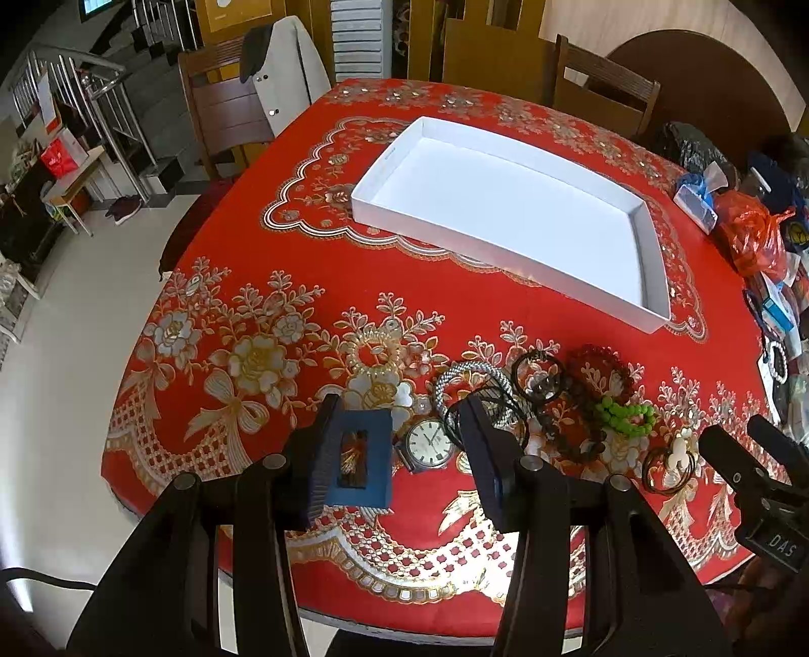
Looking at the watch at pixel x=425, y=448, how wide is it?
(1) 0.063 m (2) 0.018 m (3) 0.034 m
3
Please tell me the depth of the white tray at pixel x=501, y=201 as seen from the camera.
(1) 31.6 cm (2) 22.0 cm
1
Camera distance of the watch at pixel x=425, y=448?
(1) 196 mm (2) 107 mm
1
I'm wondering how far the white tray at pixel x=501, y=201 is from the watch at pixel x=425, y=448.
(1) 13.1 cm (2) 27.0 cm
2
